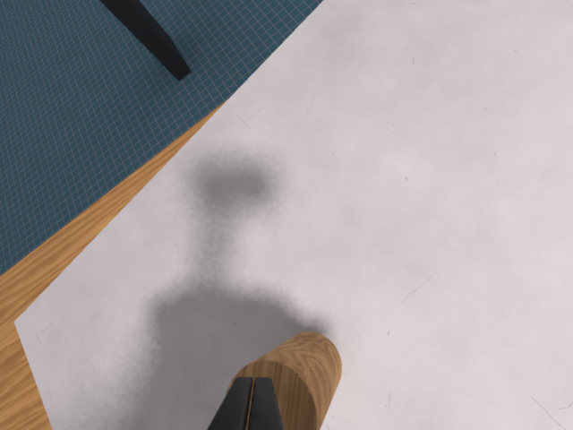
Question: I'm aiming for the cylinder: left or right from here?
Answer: Right.

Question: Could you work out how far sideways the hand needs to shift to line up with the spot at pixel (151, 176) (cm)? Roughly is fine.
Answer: Left 10 cm.

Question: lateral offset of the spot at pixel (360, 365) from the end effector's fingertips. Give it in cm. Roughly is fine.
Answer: Right 5 cm.

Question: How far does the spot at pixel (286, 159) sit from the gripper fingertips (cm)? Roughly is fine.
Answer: 15 cm.

